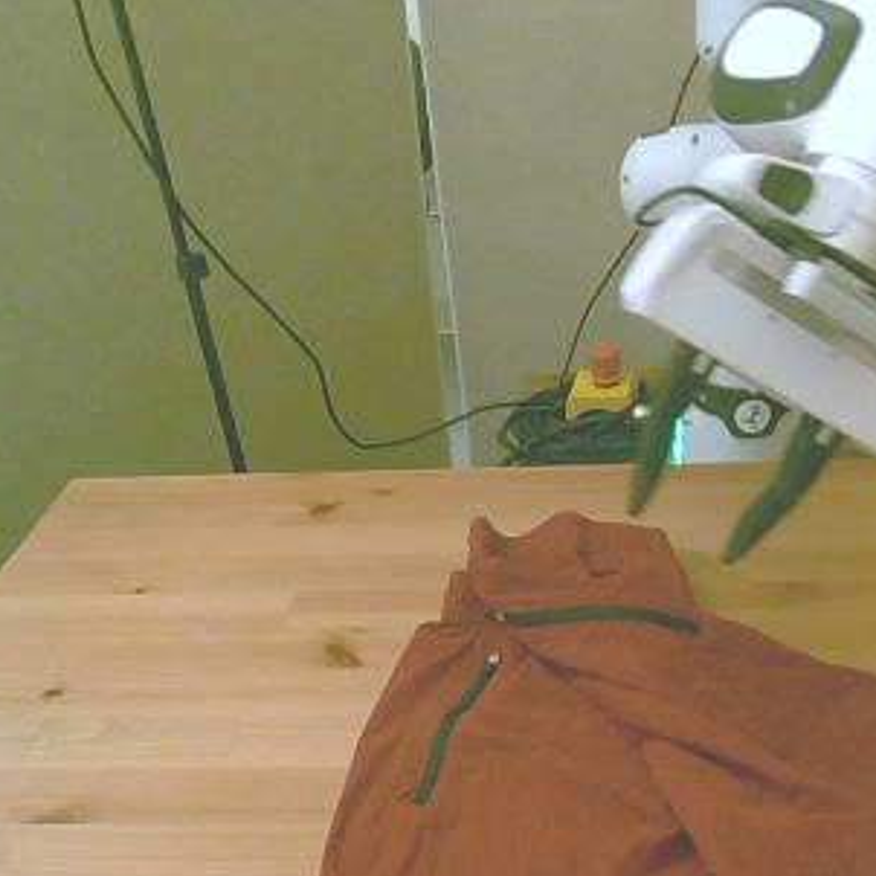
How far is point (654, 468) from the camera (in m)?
0.644
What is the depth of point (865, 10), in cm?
63.0
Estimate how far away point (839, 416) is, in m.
0.659
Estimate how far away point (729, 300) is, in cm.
62.4
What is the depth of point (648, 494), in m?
0.647
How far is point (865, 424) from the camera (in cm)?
66.4
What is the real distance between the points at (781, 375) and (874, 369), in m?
0.058
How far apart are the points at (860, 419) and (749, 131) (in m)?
0.184
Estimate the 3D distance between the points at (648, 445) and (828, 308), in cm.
12.7
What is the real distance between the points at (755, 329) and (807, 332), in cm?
3.2
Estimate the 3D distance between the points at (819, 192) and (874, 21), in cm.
10.5
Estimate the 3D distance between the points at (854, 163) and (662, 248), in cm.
11.2
